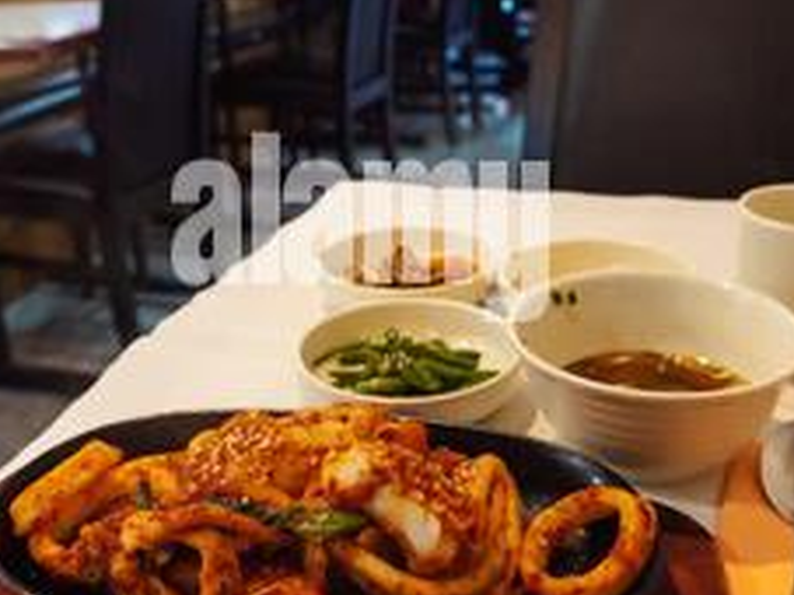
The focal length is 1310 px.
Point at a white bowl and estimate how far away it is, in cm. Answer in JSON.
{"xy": [666, 330], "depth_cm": 57.9}
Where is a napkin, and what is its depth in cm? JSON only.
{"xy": [774, 589], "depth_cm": 44.9}
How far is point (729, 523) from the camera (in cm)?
48.7
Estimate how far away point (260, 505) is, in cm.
42.4
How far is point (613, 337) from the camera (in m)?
0.583
